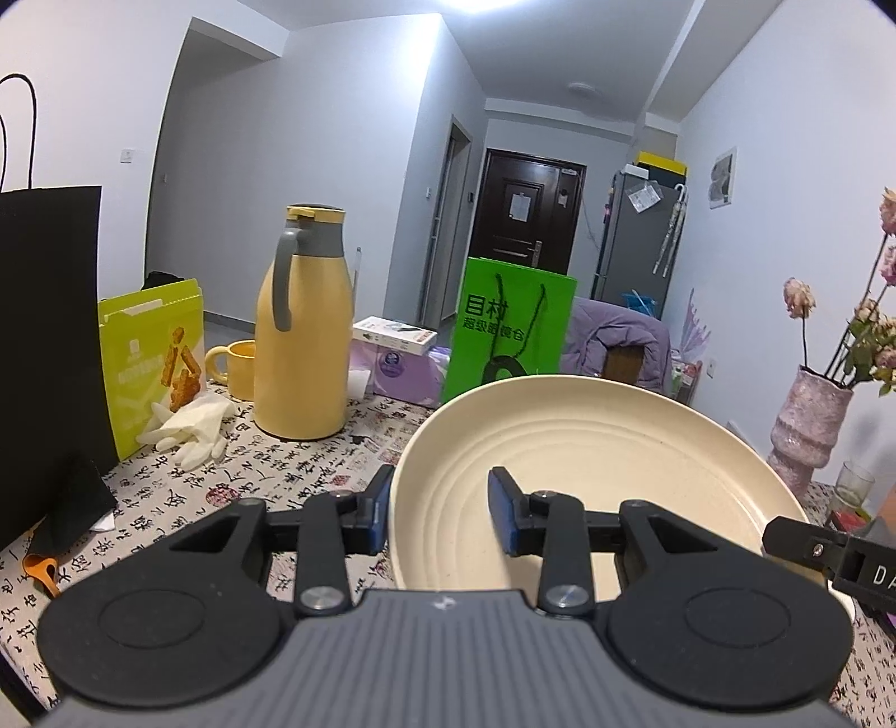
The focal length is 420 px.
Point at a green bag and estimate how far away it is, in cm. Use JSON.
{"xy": [514, 309], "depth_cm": 63.4}
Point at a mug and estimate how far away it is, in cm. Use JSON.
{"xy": [238, 377], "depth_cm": 63.4}
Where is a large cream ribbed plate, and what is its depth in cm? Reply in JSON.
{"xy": [608, 443], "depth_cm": 20.7}
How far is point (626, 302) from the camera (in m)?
2.726
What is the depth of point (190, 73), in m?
2.785
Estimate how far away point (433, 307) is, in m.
4.226
